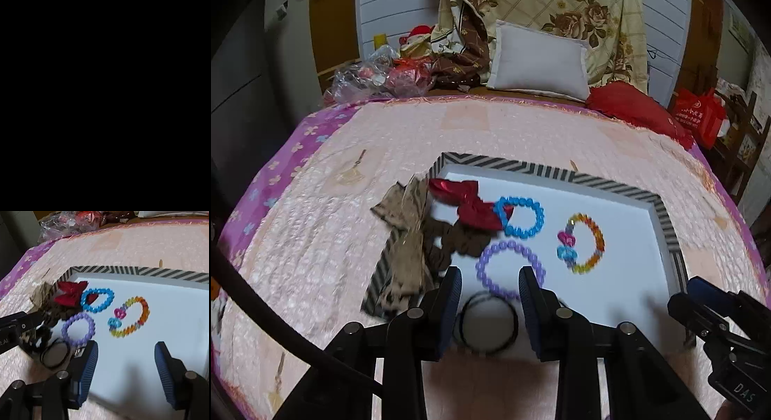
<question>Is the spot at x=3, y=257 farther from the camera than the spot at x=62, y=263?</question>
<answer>yes</answer>
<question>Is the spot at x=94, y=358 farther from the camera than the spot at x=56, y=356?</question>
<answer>no</answer>
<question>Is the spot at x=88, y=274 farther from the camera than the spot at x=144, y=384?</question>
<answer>yes</answer>
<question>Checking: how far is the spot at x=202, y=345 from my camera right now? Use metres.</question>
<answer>It's roughly 0.172 metres from the lens.</answer>
